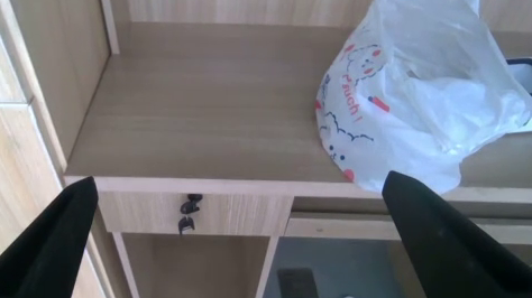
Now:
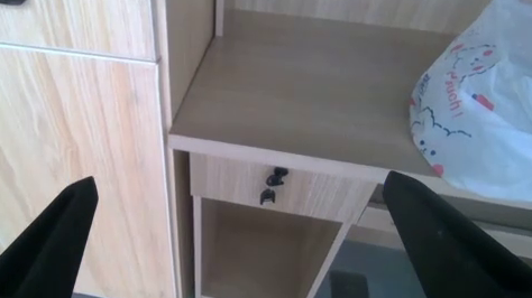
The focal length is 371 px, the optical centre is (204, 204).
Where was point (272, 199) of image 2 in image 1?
[191, 226]
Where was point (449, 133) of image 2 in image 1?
[353, 138]
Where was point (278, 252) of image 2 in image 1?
[221, 262]
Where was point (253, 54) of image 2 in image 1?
[153, 70]
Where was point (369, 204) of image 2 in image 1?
[293, 215]
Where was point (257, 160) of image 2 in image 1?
[167, 190]
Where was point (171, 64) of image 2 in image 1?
[49, 101]
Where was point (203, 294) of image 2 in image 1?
out of view
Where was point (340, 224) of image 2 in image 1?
[268, 238]
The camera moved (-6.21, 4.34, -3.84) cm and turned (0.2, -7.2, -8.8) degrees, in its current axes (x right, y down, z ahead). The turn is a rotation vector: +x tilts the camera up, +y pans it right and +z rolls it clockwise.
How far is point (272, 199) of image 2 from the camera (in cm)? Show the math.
In image 1: (191, 226)
Lens distortion: small
Corrected for the turn = (191, 226) rotated by (-0.2, 7.2, 8.8) degrees = (234, 229)
Disparity in x = 234 − 272 = -38 px
Pixels from centre = 234 − 204 = 30 px
Depth = (focal length × move right − pixels from centre × move ahead) / disparity = (371 × (-6.21) − 30 × (-3.84)) / (-38) = (-2303.91 − (-115.2)) / (-38) = -2188.71 / (-38) = 57.6 cm
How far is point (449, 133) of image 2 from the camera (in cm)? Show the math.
In image 1: (353, 138)
Lens distortion: small
Corrected for the turn = (353, 138) rotated by (-0.2, 7.2, 8.8) degrees = (419, 164)
Disparity in y = 164 − 133 = 31 px
Pixels from centre = 164 − 204 = -40 px
Depth = (focal length × move down − pixels from centre × move ahead) / disparity = (371 × 4.34 − (-40) × (-3.84)) / 31 = (1610.14 − 153.6) / 31 = 1456.54 / 31 = 47.0 cm
